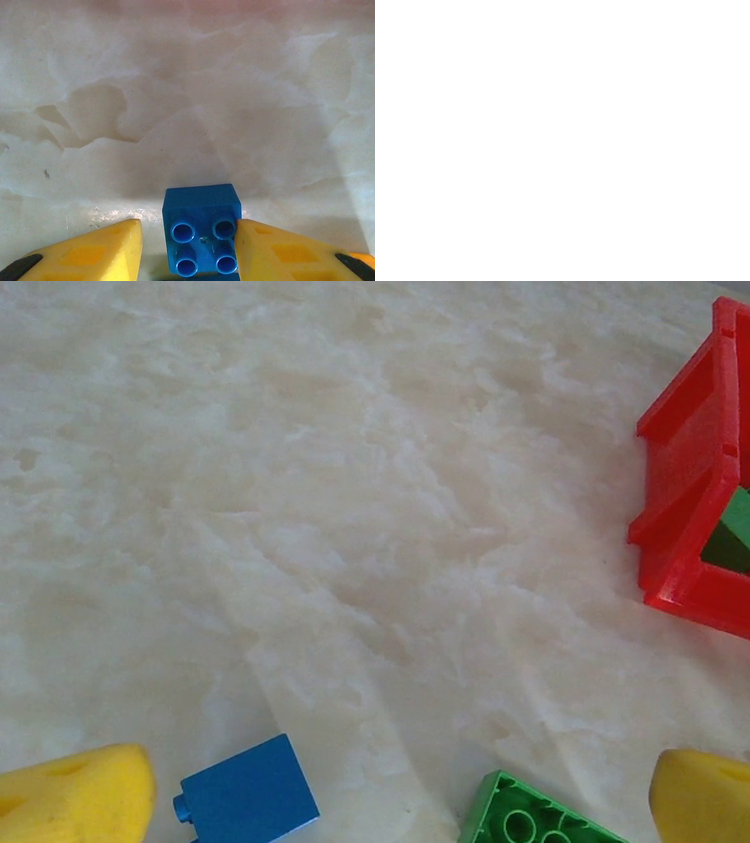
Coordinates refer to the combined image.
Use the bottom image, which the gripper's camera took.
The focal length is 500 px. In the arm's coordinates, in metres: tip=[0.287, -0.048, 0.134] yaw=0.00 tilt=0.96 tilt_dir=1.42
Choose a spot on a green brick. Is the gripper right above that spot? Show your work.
Green brick: pixel (549, 840)
Going straight down, the gripper lands at: (335, 817)
Offset right in the image ≈ 0.082 m
Offset up in the image ≈ -0.008 m
Image right, in the arm's axes = (cos(yaw), sin(yaw)) = (cos(0.00), sin(0.00)) = (1.000, 0.000)
Image up, in the arm's axes = (-sin(yaw), cos(yaw)) = (0.000, 1.000)
Move = offset right × image right + offset up × image up = 0.082 × (1.000, 0.000) + (-0.008) × (0.000, 1.000) = (0.082, -0.008) m
New position = tip + move = (0.287, -0.048) + (0.082, -0.008) = (0.369, -0.056) m
Length of the move = √(0.082² + (-0.008)²) = 0.082 m
Lined up (within 0.02 m)? 0.082 ≥ 0.02, so no
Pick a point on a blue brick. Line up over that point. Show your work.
Blue brick: pixel (248, 800)
Going straight down, the gripper lands at: (335, 817)
Offset right in the image ≈ -0.033 m
Offset up in the image ≈ 0.003 m
Image right, in the arm's axes = (cos(yaw), sin(yaw)) = (cos(0.00), sin(0.00)) = (1.000, 0.000)
Image up, in the arm's axes = (-sin(yaw), cos(yaw)) = (0.000, 1.000)
Move = offset right × image right + offset up × image up = -0.033 × (1.000, 0.000) + 0.003 × (0.000, 1.000) = (-0.033, 0.003) m
New position = tip + move = (0.287, -0.048) + (-0.033, 0.003) = (0.254, -0.045) m
Length of the move = √((-0.033)² + 0.003²) = 0.033 m
Lined up already (within 0.02 m)? 0.033 ≥ 0.02, so no
